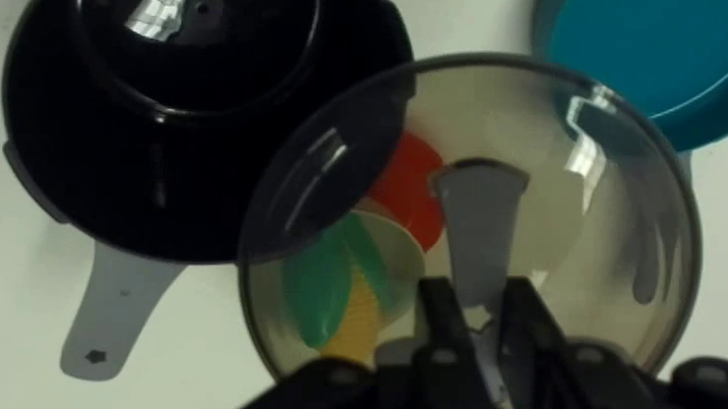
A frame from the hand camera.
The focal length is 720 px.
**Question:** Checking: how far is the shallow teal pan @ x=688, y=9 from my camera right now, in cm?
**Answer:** about 30.1 cm

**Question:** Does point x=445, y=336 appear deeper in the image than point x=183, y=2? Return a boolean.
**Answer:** false

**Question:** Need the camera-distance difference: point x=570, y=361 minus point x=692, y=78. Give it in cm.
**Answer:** about -19.5 cm

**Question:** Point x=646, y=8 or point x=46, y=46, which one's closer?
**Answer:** point x=46, y=46

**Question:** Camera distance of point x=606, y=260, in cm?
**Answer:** about 18.1 cm

